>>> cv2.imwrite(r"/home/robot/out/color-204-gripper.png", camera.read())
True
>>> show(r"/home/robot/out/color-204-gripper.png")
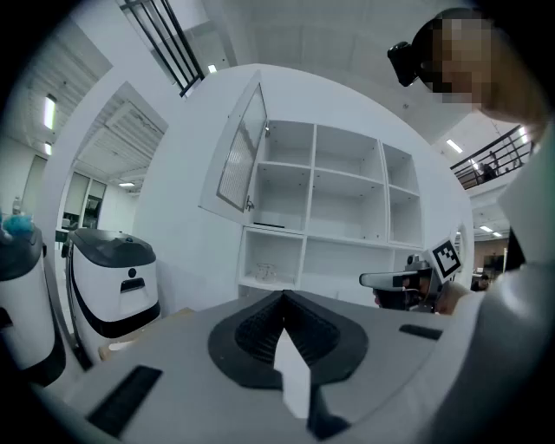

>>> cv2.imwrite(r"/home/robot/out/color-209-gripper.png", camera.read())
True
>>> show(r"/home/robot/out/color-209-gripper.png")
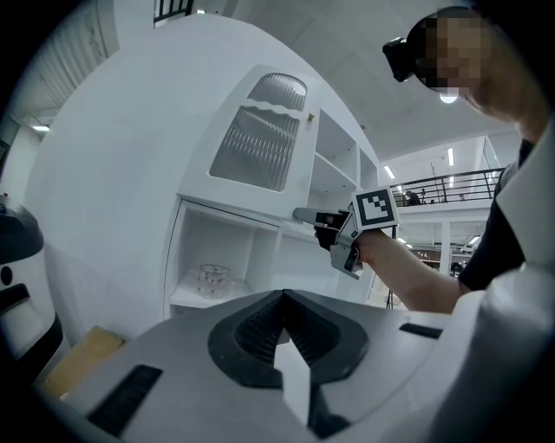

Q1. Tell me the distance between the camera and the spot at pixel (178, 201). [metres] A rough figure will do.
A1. 0.26

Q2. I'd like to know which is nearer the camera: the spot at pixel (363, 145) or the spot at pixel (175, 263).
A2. spot at pixel (175, 263)

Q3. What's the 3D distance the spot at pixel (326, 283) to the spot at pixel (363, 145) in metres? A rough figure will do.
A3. 1.50

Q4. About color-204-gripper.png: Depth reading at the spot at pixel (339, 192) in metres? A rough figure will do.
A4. 0.76

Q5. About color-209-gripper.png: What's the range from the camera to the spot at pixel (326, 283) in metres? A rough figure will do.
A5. 0.81

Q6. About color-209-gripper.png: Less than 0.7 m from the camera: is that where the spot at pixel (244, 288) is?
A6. Yes.

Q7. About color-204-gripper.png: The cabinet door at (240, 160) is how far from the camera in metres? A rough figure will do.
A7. 0.43

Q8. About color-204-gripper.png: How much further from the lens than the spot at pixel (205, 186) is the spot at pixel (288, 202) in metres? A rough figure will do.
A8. 0.53

